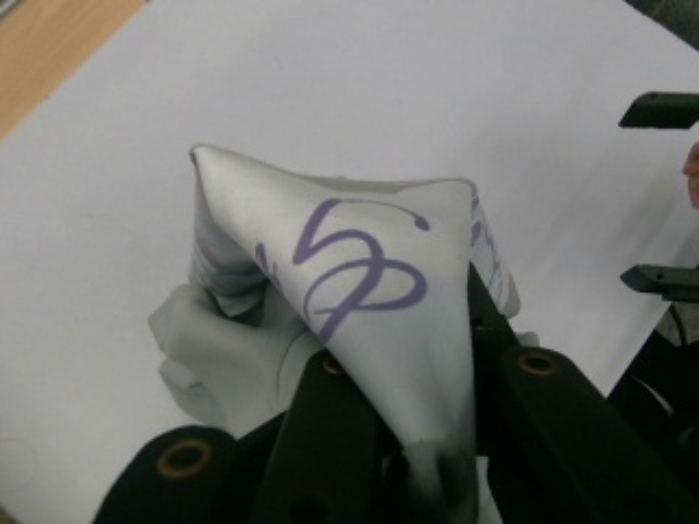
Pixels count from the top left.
the surface at <27, 44> depth from viewpoint - 0.419 m
the surface at <510, 88> range from camera - 0.406 m
the surface at <167, 153> observed depth - 0.391 m
